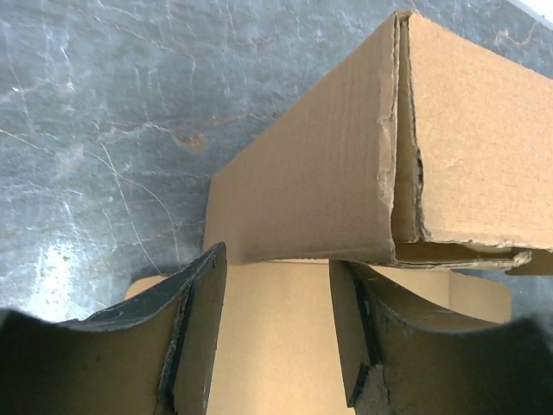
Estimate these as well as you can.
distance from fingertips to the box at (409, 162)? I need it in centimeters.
8.3

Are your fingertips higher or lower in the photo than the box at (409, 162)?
lower

